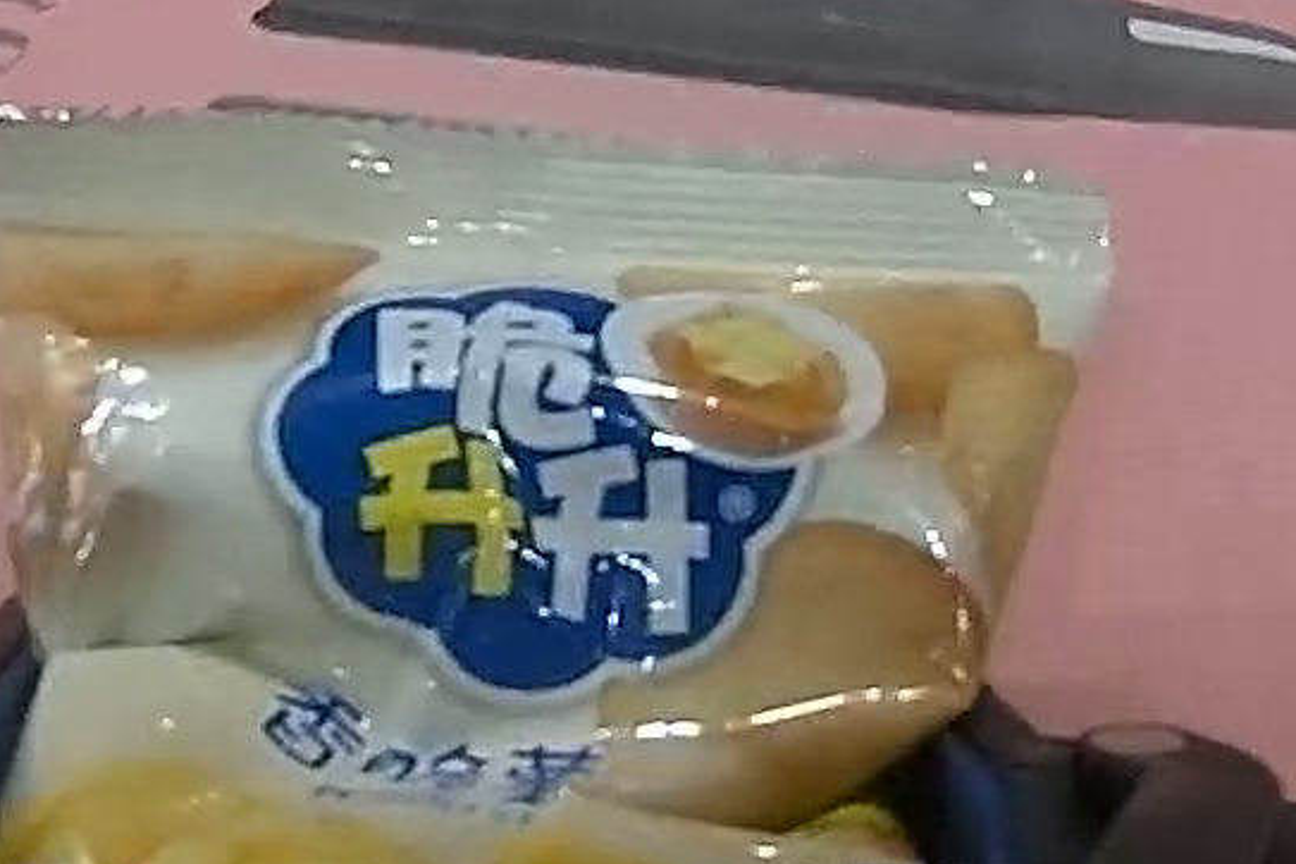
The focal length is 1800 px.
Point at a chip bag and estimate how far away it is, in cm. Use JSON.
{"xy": [514, 535], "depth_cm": 11.1}
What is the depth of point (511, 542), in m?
0.111
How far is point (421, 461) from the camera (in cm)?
11.4
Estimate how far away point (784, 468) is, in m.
0.113
